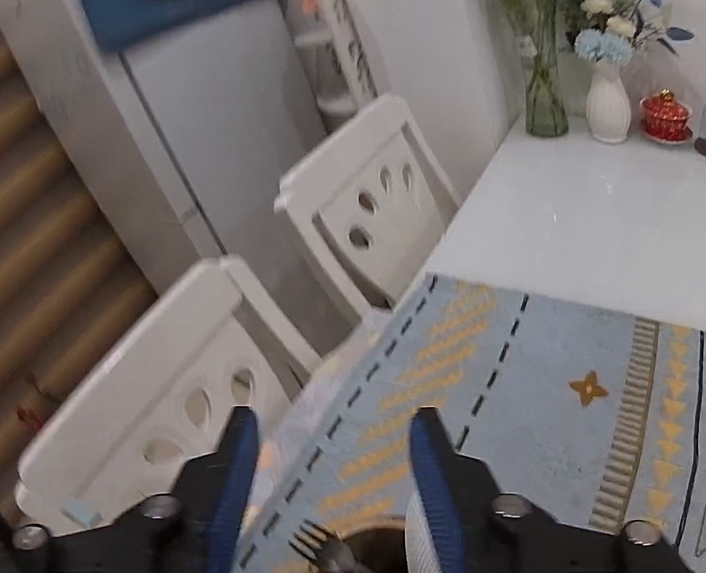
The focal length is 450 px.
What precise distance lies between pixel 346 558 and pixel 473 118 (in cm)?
81.5

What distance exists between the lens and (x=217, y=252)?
1.062 m

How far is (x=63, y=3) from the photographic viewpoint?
619 mm

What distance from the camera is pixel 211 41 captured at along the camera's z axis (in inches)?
35.36

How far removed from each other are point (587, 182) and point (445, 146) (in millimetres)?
328

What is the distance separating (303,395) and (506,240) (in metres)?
0.361

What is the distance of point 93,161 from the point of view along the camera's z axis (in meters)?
1.044

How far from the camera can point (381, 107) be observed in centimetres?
73.2

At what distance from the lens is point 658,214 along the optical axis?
0.575 m

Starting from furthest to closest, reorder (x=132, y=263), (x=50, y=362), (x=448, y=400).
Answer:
1. (x=132, y=263)
2. (x=50, y=362)
3. (x=448, y=400)

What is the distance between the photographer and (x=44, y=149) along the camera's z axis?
1154 mm

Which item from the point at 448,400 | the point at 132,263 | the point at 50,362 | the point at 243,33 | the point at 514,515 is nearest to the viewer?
the point at 514,515

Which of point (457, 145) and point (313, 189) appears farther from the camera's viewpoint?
point (457, 145)

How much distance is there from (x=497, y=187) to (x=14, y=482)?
5.655ft

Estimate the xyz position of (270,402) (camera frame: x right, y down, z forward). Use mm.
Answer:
(-101, 141, 531)

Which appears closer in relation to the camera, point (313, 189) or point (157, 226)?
point (313, 189)

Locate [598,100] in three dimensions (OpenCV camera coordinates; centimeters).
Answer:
(47.5, -36.0, 72.2)

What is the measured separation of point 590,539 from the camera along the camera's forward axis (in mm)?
74

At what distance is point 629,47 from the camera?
609mm

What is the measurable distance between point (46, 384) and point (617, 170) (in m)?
1.704

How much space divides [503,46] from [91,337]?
151.1cm

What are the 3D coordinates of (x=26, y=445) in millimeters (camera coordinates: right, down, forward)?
(-1128, 545, 1190)

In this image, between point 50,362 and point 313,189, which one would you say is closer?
point 313,189
